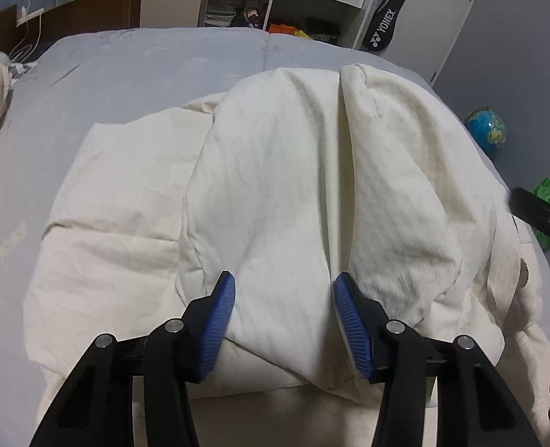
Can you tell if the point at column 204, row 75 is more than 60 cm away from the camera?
No
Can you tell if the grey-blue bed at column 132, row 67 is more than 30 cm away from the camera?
Yes
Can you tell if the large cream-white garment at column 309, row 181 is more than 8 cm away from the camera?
Yes
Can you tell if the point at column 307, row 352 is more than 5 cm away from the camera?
Yes
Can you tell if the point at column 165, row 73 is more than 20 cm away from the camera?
Yes
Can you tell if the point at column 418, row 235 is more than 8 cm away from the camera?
Yes
